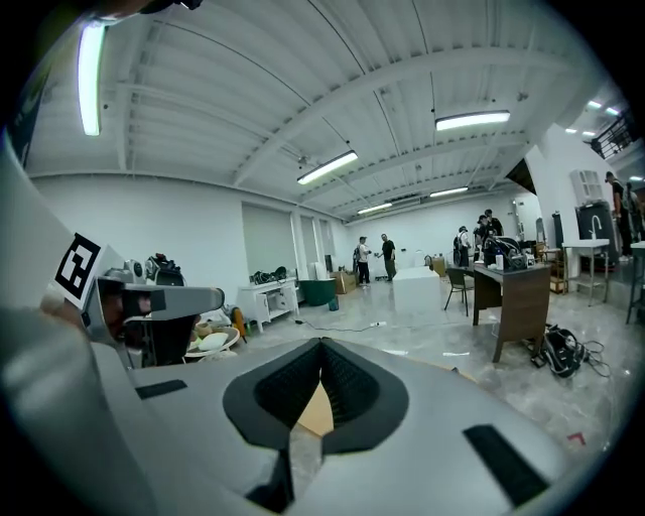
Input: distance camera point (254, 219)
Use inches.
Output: 123.4 inches
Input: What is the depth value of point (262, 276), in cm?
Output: 260.9 centimetres
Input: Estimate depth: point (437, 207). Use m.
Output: 4.162 metres
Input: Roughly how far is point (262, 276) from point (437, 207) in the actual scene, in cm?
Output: 555.8 centimetres
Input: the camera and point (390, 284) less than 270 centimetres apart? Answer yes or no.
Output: No
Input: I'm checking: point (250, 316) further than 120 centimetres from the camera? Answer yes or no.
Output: Yes
